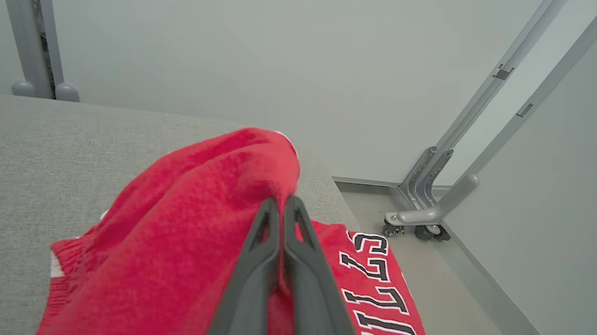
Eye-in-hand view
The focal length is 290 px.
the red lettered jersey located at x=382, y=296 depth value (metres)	0.220
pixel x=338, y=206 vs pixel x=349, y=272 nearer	pixel x=349, y=272
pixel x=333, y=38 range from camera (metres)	0.618
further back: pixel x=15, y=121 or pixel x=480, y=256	pixel x=480, y=256
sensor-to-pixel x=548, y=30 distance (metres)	0.704
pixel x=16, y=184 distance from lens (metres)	0.196
